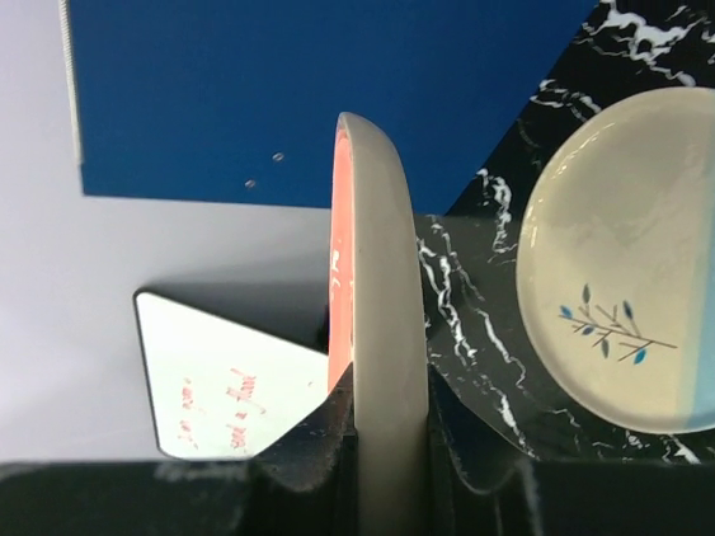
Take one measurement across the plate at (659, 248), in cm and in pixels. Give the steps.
Actual size ≈ 20.4 cm
Opposite edges: (659, 90), (659, 432)
Apparent size = 432 - 90 = 342 px
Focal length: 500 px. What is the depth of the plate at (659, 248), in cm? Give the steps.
Depth = focal length × actual size / apparent size = 500 × 20.4 / 342 = 29.8 cm
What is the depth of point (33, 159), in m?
0.462
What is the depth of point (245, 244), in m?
0.633
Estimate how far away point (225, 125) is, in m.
0.337
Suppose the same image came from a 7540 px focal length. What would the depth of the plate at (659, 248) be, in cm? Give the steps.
Depth = focal length × actual size / apparent size = 7540 × 20.4 / 342 = 449.8 cm
